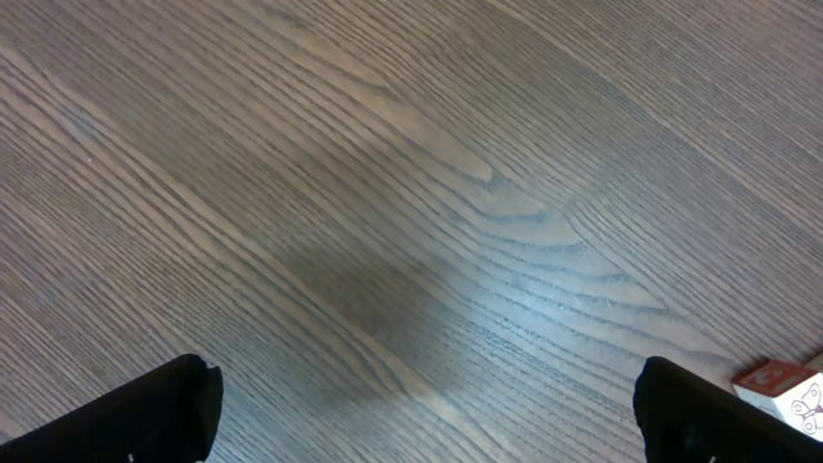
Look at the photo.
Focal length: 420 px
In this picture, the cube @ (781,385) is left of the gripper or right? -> right
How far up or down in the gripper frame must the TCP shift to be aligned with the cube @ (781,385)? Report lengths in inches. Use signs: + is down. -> +4.0
